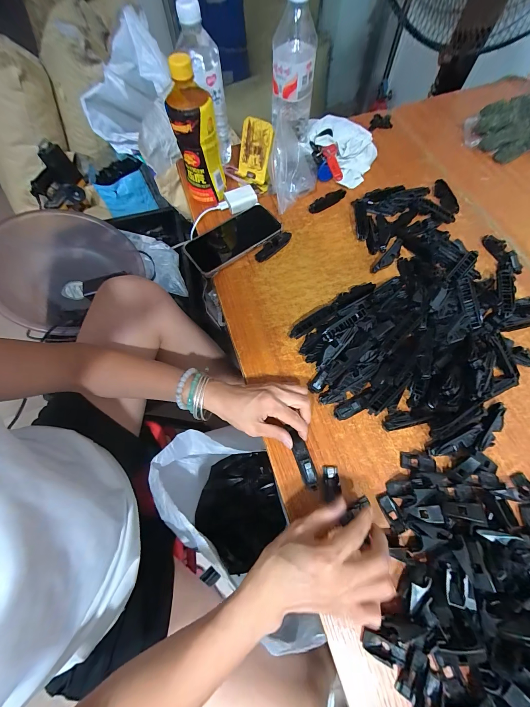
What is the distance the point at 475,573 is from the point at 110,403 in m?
0.501

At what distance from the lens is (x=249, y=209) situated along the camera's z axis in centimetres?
50.7

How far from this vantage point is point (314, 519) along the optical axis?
27.2 centimetres

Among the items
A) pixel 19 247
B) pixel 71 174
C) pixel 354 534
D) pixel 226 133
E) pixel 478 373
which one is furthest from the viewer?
pixel 71 174

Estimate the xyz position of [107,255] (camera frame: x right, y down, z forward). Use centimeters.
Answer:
(-49.1, -30.4, 84.6)

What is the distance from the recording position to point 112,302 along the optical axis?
395 mm

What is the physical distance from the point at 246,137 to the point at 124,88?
65.4 centimetres

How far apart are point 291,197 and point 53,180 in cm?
105.5

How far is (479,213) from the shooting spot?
49.1 cm

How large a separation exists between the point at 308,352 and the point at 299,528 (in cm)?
21.3

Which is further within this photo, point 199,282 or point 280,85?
point 199,282

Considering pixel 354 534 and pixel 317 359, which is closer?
pixel 354 534

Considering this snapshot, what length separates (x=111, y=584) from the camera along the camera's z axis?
31.4 centimetres

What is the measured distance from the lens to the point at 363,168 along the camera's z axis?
525 millimetres

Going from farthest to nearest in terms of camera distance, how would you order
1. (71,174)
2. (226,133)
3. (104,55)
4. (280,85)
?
(71,174) → (104,55) → (226,133) → (280,85)

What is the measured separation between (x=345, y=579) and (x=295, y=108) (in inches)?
26.34

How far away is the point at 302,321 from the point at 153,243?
66.2 centimetres

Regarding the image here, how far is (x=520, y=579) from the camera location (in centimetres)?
27.4

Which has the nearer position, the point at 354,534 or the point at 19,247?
the point at 354,534

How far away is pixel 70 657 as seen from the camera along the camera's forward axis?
0.282 meters

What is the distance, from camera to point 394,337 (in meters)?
0.366

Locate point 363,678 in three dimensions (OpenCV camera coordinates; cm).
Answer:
(9.7, 32.0, 26.7)

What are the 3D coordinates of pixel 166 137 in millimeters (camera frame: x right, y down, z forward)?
(-258, -563, 709)
